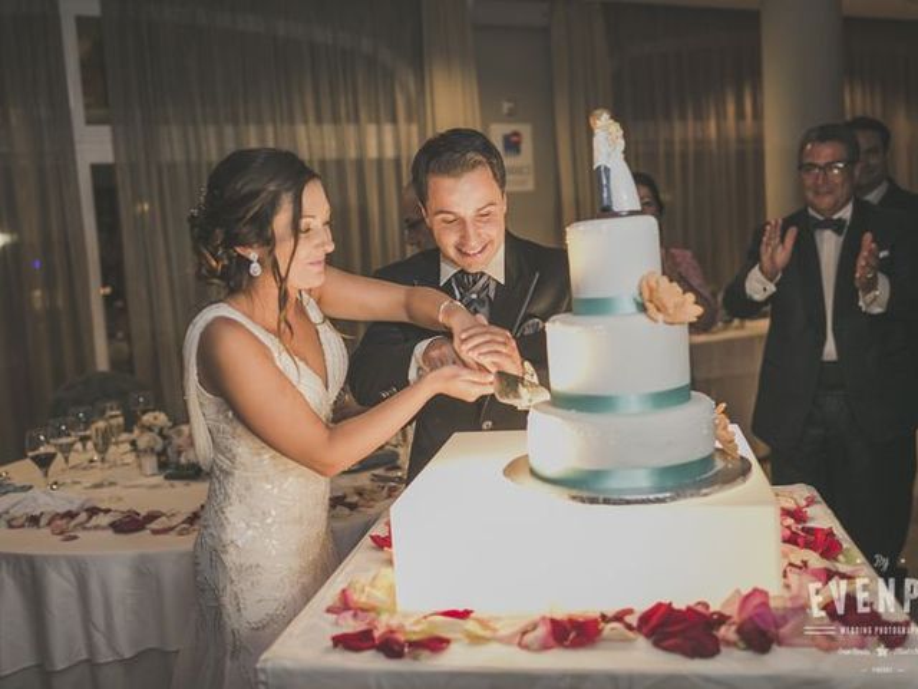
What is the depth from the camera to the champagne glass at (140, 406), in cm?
420.9
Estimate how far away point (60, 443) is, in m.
3.715
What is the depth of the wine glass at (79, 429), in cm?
390.8
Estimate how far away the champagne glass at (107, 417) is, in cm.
396.9
